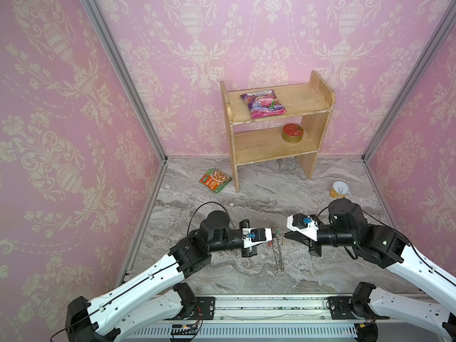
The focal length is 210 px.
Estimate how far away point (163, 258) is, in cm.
50.0
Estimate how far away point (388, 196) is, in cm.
107.8
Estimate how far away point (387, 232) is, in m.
0.479
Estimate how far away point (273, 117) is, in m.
0.772
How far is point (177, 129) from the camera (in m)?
1.125
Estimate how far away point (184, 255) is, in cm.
51.0
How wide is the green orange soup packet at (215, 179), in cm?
13.6
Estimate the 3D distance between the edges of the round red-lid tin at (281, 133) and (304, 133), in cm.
10.6
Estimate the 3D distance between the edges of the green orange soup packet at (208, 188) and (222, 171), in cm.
11.5
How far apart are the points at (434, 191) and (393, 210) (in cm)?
25.5
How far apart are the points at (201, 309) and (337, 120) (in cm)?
103.0
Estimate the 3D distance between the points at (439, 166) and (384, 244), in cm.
55.2
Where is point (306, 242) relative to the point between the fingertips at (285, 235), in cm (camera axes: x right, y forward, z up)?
5.2, -5.2, -0.4
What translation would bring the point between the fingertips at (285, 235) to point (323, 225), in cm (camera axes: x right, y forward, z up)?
9.4, -7.1, 4.6
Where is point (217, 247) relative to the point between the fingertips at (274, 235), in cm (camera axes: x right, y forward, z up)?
-15.9, -8.3, -0.9
